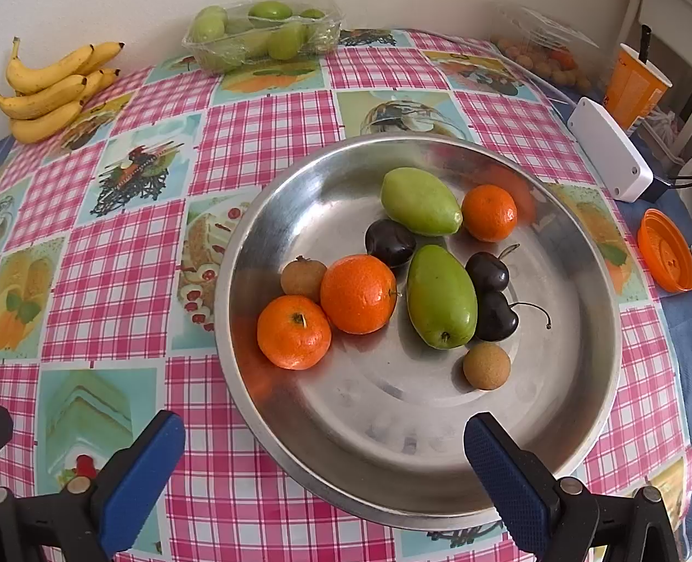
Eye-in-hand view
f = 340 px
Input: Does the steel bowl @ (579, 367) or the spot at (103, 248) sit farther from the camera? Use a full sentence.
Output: Of the steel bowl @ (579, 367) and the spot at (103, 248), the one with the larger depth is the spot at (103, 248).
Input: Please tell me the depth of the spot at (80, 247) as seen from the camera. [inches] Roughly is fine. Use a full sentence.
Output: The estimated depth of the spot at (80, 247) from the camera is 9 in.
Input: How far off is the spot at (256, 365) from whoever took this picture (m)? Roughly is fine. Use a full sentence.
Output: The distance from the camera to the spot at (256, 365) is 0.16 m.
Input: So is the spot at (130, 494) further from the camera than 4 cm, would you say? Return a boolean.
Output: true
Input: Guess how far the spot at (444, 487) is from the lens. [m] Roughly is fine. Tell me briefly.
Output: The spot at (444, 487) is at a depth of 0.14 m.
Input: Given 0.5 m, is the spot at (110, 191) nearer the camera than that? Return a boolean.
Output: true
